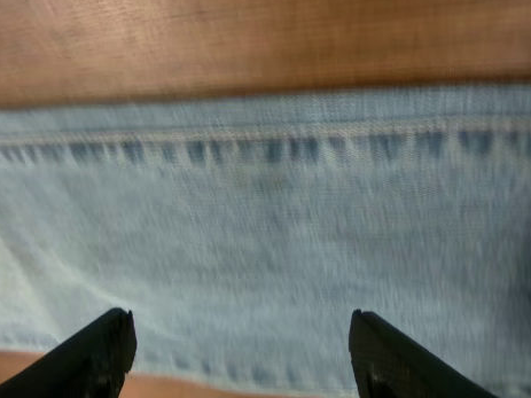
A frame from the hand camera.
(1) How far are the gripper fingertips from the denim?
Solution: About 5.5 cm
